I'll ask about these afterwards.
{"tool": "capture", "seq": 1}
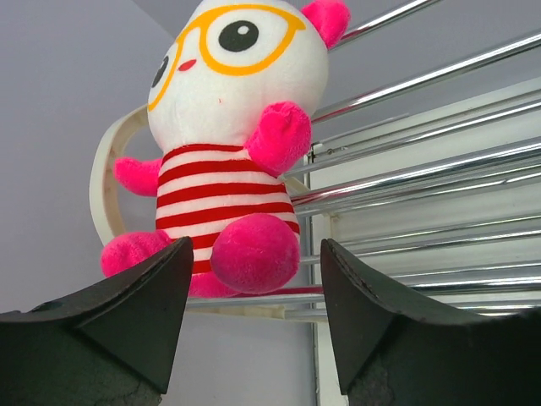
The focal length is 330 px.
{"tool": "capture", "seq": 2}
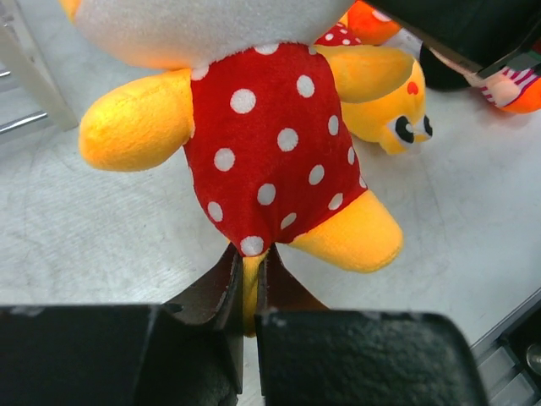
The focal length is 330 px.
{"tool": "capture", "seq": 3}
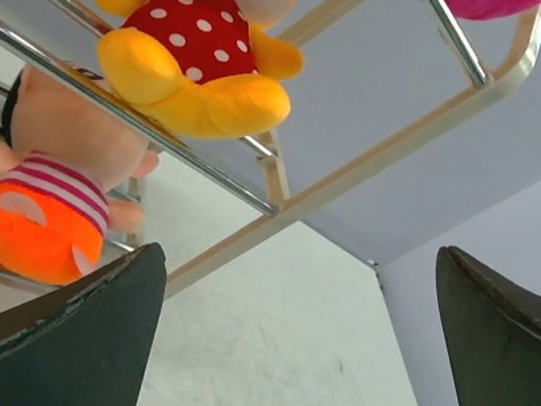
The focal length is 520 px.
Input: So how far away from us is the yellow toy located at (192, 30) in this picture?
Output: about 278 millimetres
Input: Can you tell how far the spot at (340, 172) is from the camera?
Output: about 347 millimetres
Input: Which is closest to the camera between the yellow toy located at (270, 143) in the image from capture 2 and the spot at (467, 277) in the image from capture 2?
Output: the yellow toy located at (270, 143) in the image from capture 2
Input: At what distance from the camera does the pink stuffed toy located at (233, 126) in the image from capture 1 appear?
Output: about 172 millimetres
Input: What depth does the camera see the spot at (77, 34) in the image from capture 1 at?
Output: about 294 millimetres
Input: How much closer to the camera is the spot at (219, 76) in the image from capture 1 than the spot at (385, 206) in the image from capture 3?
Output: 771 millimetres
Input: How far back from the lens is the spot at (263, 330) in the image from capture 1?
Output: about 454 millimetres
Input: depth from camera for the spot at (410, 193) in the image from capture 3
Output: about 923 millimetres
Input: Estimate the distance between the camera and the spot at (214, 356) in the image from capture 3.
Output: about 535 millimetres
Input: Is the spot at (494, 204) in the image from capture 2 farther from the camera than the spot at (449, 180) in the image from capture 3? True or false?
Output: false
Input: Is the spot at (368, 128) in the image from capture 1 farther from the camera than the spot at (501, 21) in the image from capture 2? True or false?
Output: true
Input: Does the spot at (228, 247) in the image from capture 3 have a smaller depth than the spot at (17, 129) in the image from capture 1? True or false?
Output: false
